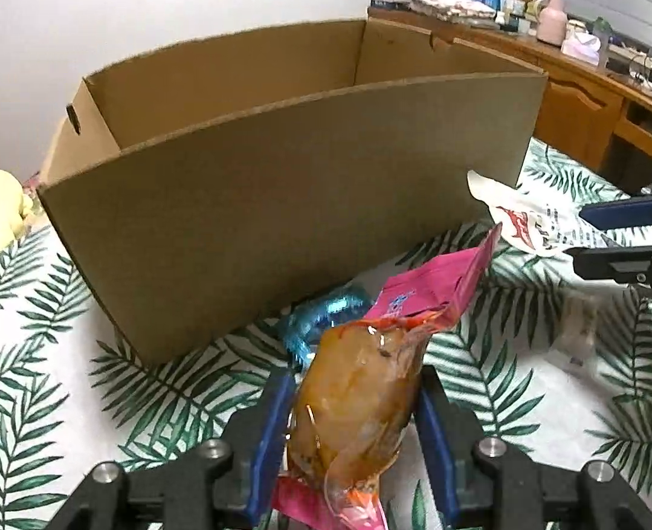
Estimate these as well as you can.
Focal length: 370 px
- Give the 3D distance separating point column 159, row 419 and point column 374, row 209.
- Estimated: 16.3 centimetres.
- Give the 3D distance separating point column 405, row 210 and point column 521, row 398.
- Estimated: 12.8 centimetres.
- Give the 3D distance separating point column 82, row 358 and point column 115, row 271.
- Estimated: 10.1 centimetres.
